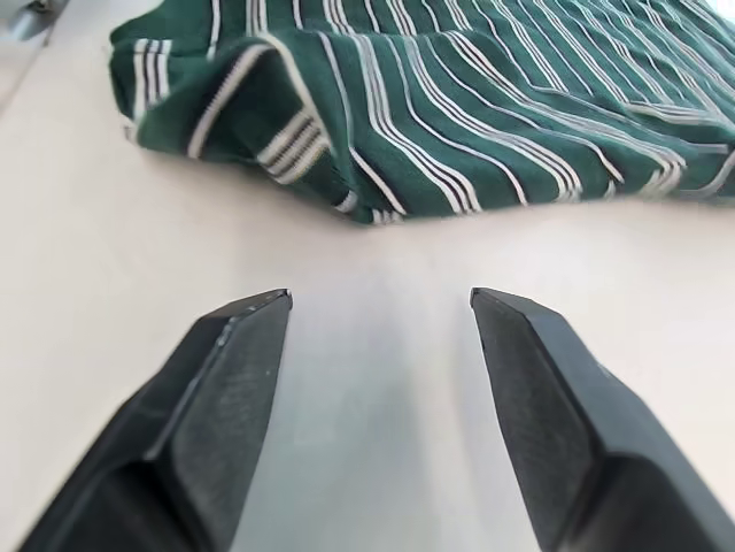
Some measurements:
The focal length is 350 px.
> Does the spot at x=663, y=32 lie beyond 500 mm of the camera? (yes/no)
No.
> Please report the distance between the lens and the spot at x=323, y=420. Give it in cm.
I'd estimate 9.8 cm.
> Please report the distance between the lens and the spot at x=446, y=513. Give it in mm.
Estimated at 94 mm.
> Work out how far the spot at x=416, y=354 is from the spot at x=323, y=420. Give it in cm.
3.5 cm
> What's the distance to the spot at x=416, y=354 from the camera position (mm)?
Somewhere near 111 mm.
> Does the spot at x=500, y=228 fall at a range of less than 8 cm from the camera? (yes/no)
No.
